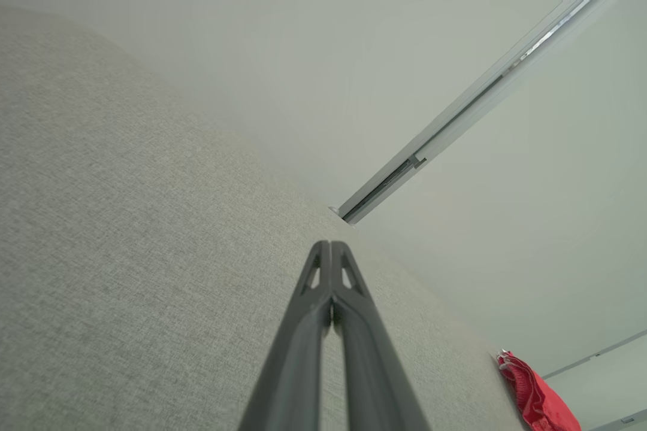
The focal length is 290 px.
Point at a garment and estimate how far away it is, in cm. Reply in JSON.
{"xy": [538, 397], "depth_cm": 45.3}
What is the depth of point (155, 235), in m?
0.21
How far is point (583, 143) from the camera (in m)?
0.70
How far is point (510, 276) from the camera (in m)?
0.92
